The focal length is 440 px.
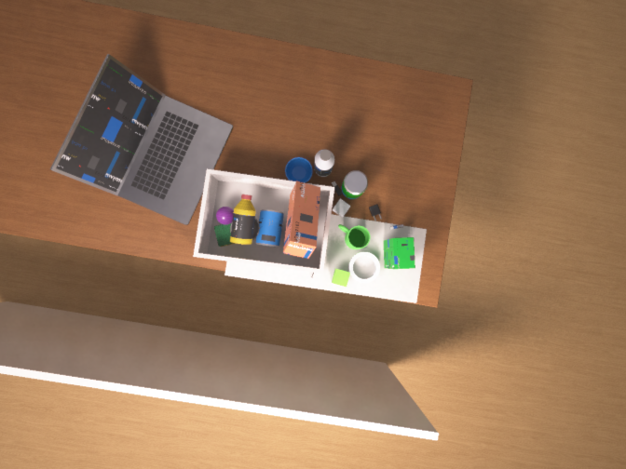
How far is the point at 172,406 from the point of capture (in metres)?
2.09

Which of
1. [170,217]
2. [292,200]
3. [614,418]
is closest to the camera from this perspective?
[292,200]

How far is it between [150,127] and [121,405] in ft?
4.45

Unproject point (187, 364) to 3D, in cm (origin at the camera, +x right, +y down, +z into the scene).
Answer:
(-42.9, 44.6, 154.4)

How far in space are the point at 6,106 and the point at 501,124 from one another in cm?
206.4

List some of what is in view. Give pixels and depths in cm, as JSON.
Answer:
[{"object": "can", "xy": [354, 184], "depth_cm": 133.1}, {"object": "bowl", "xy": [298, 170], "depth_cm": 143.9}, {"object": "bottle", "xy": [323, 163], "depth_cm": 129.5}]

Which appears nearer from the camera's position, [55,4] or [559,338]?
[55,4]

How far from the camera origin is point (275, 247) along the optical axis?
1.42m

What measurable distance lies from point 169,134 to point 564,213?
189.3 centimetres

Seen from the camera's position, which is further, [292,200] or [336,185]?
[336,185]

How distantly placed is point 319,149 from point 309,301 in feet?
2.97

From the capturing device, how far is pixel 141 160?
142.7 centimetres

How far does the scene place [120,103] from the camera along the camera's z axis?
1325mm

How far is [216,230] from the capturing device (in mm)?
1390

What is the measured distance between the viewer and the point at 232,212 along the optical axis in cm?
136.1

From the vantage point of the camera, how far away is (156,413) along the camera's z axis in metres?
2.09

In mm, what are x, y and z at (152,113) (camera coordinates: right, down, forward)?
(-505, -381, 1423)

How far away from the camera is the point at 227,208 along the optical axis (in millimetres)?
1358
